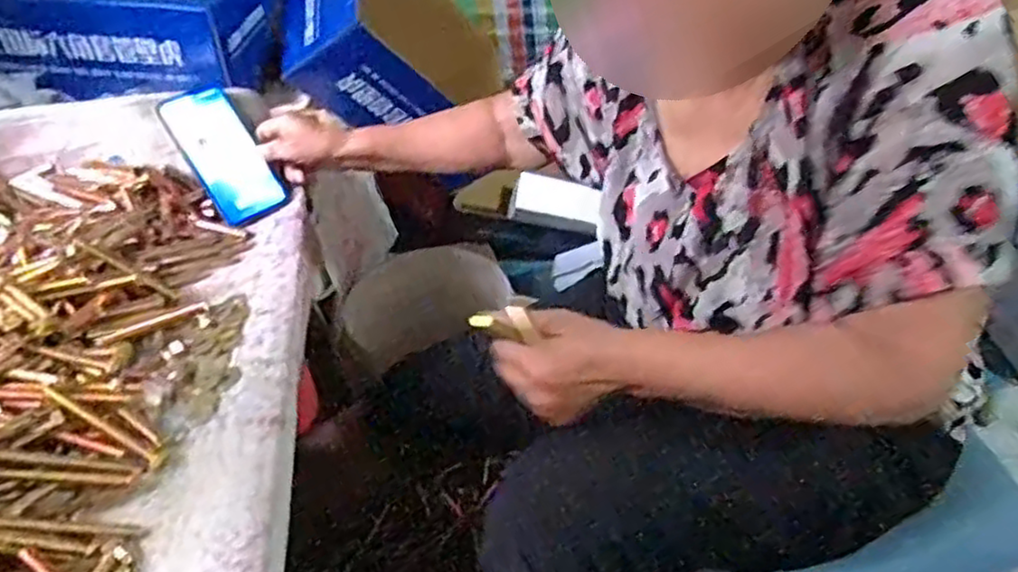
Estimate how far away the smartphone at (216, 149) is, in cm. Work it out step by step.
Opposite edges: (187, 92), (264, 216)
Physical size across the line of sight ≈ 16.5 cm
Apparent size = sqrt((264 - 187)^2 + (216 - 92)^2) = 146 px
Focal length ≈ 720 px
Distance = focal length * physical size / apparent size = 720 * 16.5 / 146 = 81.4 cm
